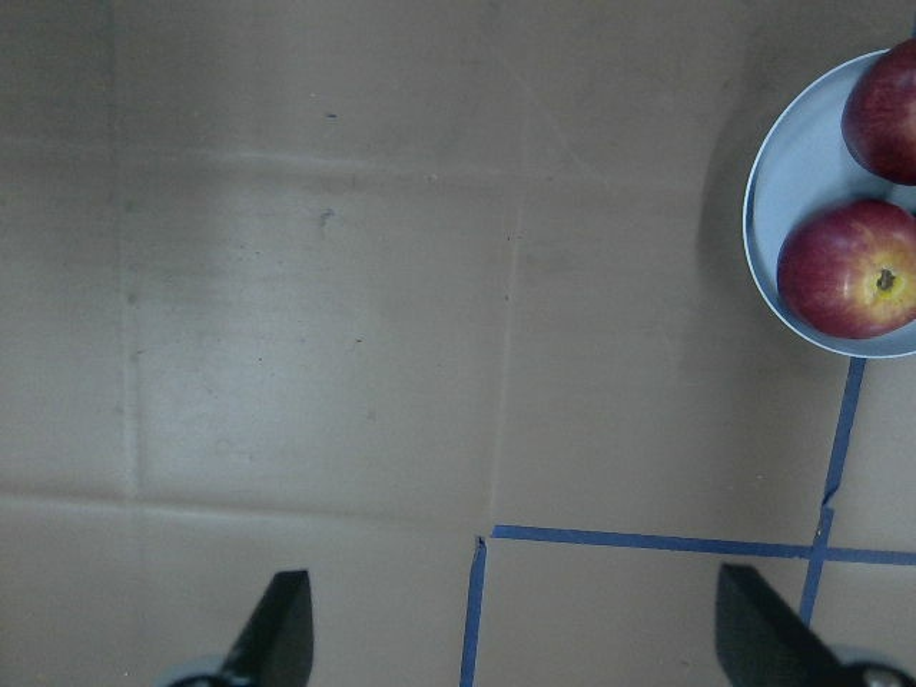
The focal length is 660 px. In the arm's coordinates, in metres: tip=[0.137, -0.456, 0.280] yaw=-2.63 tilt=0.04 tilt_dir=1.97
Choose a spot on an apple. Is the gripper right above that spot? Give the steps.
Apple: pixel (848, 261)
Going straight down, the gripper lands at: (484, 372)
Gap right in the image ≈ 0.194 m
Gap up in the image ≈ 0.070 m
Image right, in the arm's axes = (cos(yaw), sin(yaw)) = (cos(-2.63), sin(-2.63)) = (-0.872, -0.490)
Image up, in the arm's axes = (-sin(yaw), cos(yaw)) = (0.490, -0.872)
Move = gap right × image right + gap up × image up = 0.194 × (-0.872, -0.490) + 0.070 × (0.490, -0.872) = (-0.135, -0.156) m
New position = tip + move = (0.137, -0.456) + (-0.135, -0.156) = (0.002, -0.612) m
Distance to move = √((-0.135)² + (-0.156)²) = 0.206 m
Lined up (within 0.02 m)? 0.206 ≥ 0.02, so no
